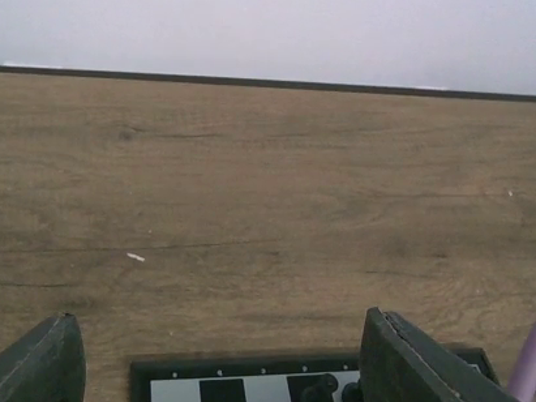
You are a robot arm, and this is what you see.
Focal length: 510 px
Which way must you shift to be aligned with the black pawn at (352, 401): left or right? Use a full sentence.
With the gripper as reference, the black pawn at (352, 401) sits to the right.
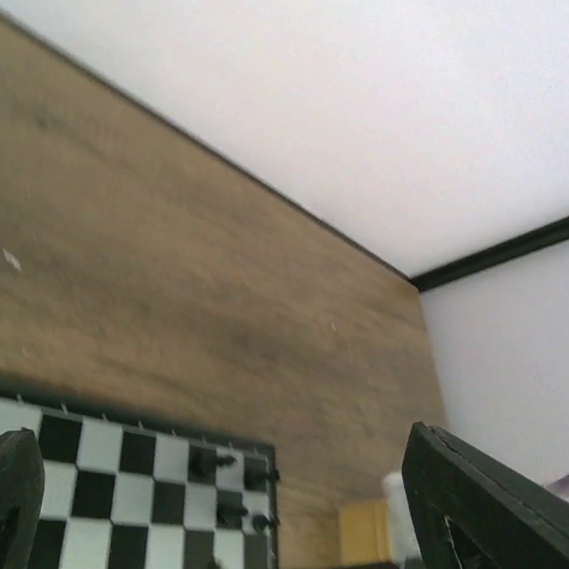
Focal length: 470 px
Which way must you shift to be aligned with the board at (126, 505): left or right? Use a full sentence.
With the gripper as reference, the board at (126, 505) sits to the left.
